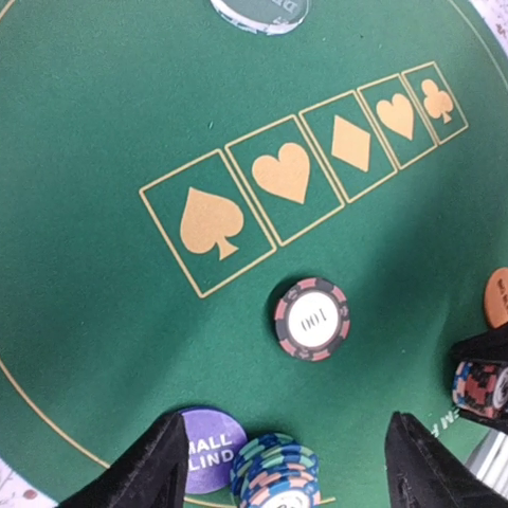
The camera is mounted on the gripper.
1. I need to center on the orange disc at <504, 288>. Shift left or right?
My answer: right.
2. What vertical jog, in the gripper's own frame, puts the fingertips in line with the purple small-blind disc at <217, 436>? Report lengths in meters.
The gripper should go 0.056m down.
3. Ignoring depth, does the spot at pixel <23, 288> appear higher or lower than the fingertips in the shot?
In the shot, the spot at pixel <23, 288> appears higher than the fingertips.
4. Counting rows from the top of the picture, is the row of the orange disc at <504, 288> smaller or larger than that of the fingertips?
The row number is smaller for the orange disc at <504, 288>.
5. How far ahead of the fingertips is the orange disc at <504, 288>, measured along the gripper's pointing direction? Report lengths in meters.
Something like 0.140m.
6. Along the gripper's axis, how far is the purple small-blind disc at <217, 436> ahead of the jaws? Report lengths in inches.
Roughly 1.4in ahead of the tips.
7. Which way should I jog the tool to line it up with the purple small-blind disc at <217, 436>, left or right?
That's left.
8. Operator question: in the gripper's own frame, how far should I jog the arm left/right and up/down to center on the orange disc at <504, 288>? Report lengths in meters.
It's 0.164m right and 0.042m down in the gripper's frame.
